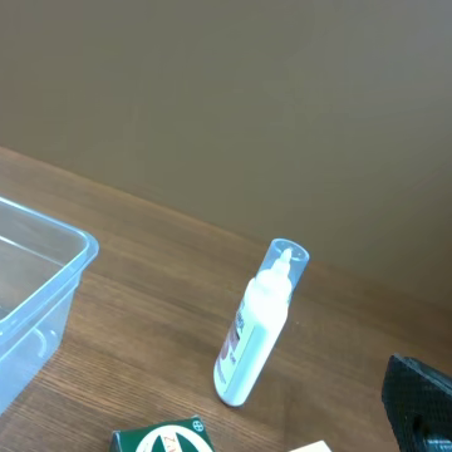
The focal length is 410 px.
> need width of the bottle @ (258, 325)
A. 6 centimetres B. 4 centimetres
B
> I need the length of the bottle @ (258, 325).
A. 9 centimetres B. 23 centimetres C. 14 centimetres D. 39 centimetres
C
